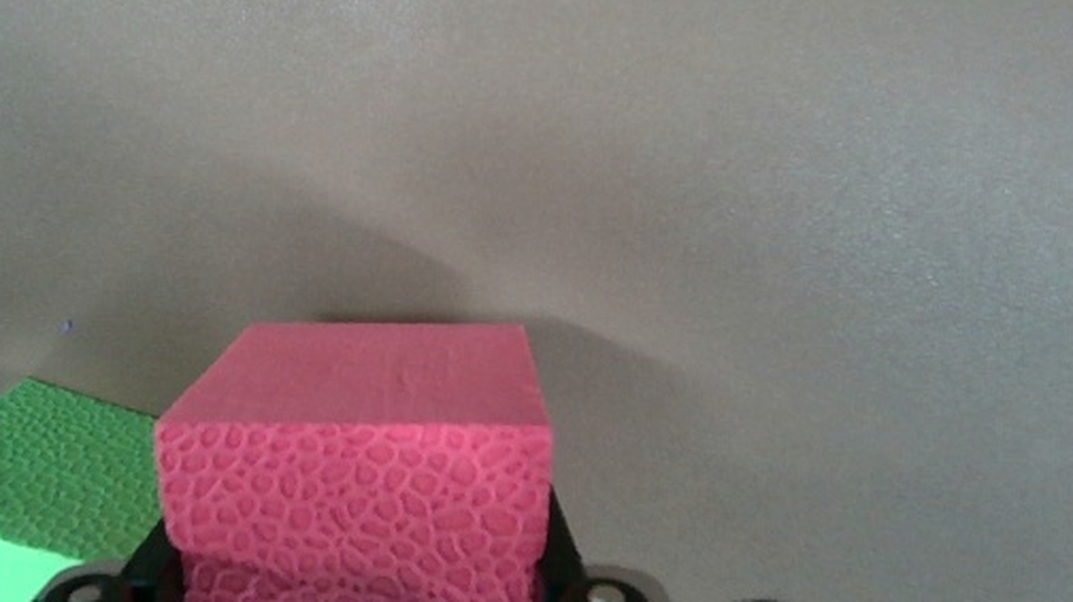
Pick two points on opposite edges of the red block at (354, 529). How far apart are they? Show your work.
Actual size ≈ 5.9 cm
Opposite edges: (168, 528), (543, 531)
Apparent size = √((543 − 168)² + (531 − 528)²) = 375 px
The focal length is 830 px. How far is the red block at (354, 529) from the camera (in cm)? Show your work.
Depth = focal length × actual size ÷ apparent size = 830 × 5.9 ÷ 375 = 13.1 cm
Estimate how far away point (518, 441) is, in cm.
12.5
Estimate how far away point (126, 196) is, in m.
0.207
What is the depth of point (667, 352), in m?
0.201
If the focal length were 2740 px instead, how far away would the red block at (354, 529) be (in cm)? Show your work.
Depth = focal length × actual size ÷ apparent size = 2740 × 5.9 ÷ 375 = 43.1 cm
